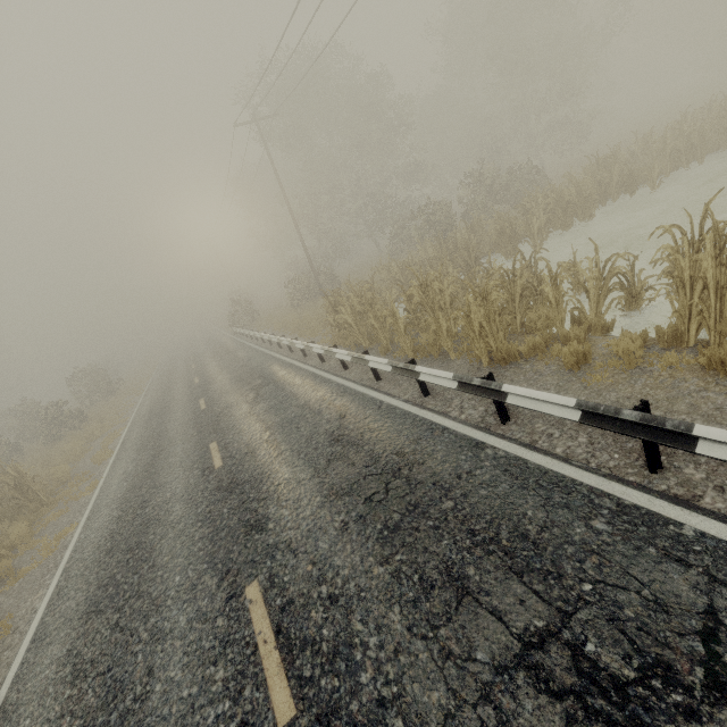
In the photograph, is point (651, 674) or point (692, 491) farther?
point (692, 491)

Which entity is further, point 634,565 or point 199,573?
point 199,573

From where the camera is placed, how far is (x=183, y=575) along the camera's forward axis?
17.7ft

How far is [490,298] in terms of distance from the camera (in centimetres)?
718

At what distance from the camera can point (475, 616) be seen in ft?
10.3

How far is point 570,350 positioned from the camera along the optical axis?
602cm

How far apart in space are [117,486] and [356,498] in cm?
871

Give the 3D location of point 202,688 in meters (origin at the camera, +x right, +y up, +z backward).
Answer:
(-1.62, -3.27, -3.66)

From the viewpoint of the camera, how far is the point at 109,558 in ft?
22.7

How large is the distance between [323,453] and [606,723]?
16.5 feet

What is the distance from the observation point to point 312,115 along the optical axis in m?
29.1

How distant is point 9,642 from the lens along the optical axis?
6340 millimetres

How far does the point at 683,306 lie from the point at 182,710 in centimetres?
791

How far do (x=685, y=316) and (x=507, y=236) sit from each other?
32.6 feet

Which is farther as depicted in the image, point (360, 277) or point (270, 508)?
point (360, 277)

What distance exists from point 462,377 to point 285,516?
342 cm

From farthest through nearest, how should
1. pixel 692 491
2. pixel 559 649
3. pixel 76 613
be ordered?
pixel 76 613 → pixel 692 491 → pixel 559 649

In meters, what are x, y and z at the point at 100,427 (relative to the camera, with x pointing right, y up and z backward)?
(-14.53, -3.55, -20.08)

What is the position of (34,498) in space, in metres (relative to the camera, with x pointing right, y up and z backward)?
(-11.23, -4.60, -12.41)

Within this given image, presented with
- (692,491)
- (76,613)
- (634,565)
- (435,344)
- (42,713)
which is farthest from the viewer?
(435,344)

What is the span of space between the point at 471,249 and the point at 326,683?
1376 centimetres

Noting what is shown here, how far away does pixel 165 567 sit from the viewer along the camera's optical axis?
18.9 feet

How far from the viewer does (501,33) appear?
88.2 ft
